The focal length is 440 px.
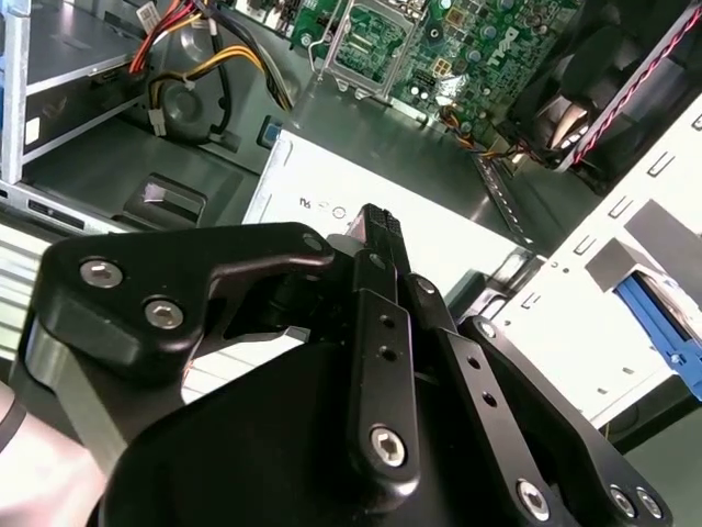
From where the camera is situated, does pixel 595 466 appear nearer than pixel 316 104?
Yes

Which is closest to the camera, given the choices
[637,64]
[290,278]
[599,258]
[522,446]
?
[522,446]

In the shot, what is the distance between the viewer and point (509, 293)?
22.4 cm

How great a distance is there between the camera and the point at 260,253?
3.92 inches

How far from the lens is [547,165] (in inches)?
7.95

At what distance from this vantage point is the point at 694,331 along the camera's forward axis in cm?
30.8

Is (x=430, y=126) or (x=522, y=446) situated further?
(x=430, y=126)

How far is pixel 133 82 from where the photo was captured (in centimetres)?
29.5

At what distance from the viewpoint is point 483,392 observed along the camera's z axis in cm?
8.4

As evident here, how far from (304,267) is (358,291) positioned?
0.050ft

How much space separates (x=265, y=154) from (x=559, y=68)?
219 millimetres

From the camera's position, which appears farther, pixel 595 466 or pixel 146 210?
pixel 146 210

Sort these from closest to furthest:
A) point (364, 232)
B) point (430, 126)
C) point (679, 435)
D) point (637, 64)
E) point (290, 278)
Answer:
1. point (290, 278)
2. point (364, 232)
3. point (637, 64)
4. point (430, 126)
5. point (679, 435)

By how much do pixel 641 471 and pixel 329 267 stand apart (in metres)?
2.29

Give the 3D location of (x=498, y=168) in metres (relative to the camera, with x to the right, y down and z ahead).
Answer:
(0.111, -0.069, 0.323)

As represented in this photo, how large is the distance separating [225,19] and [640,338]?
492 mm

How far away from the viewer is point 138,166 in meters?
0.30

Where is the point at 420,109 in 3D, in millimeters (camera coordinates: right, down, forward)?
(53, -112, 320)

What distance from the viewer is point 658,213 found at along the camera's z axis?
0.34m

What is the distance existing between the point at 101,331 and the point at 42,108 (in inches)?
8.02

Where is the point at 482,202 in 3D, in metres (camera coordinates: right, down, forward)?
(0.075, -0.033, 0.247)

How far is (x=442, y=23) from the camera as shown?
0.947 feet

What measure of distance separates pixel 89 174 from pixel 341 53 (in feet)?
0.60
